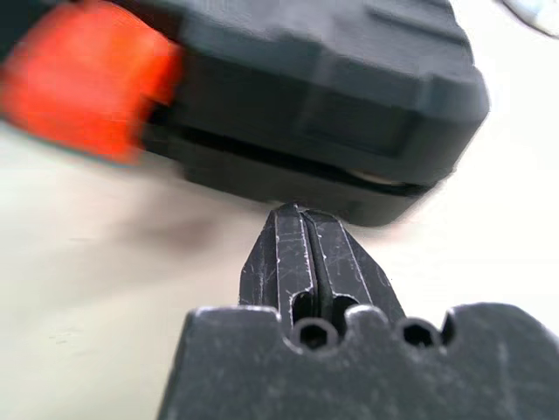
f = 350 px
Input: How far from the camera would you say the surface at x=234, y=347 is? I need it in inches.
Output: 1.8 in
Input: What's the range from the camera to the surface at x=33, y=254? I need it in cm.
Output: 11.2 cm
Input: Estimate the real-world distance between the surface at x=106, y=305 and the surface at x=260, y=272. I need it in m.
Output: 0.067 m
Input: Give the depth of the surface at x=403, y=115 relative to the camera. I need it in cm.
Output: 9.9 cm
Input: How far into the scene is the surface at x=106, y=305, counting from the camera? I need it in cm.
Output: 10.9 cm
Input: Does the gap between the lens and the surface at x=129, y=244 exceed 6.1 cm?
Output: yes
